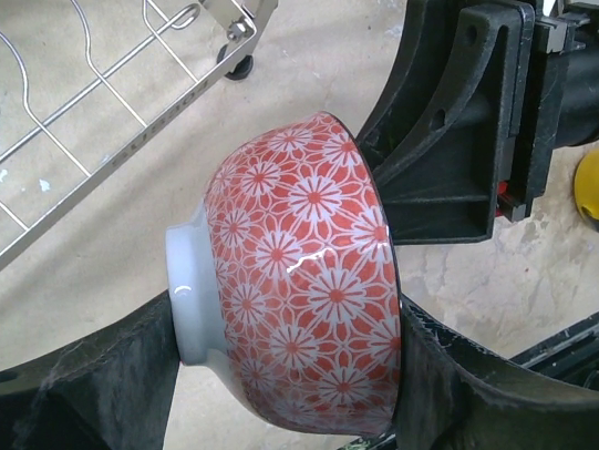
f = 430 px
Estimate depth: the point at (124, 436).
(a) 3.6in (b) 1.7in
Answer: a
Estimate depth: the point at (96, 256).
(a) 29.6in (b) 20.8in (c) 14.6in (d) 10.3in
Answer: d
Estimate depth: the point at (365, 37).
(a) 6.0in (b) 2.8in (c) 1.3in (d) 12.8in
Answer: d
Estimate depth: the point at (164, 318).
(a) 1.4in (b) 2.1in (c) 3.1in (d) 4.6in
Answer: d
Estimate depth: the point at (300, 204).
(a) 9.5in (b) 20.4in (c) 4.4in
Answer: c
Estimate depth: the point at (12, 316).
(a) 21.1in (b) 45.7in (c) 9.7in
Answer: c
